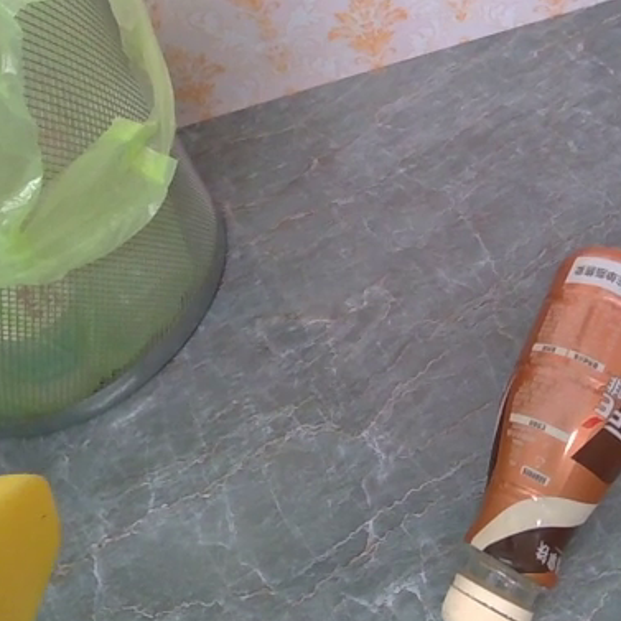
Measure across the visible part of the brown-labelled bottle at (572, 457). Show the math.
Actual size ≈ 5.0 cm
Edge pixels: (497, 425), (618, 477)
Size in the image = √((618 - 497)² + (477 - 425)²) = 132 px
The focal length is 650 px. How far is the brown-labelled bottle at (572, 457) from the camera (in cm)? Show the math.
Depth = focal length · actual size / size in the image = 650 · 5.0 / 132 = 24.6 cm
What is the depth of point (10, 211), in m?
0.23
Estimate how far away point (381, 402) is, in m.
0.33
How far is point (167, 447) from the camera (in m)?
0.34
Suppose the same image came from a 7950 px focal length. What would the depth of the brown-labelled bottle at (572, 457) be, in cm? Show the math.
Depth = focal length · actual size / size in the image = 7950 · 5.0 / 132 = 301.1 cm
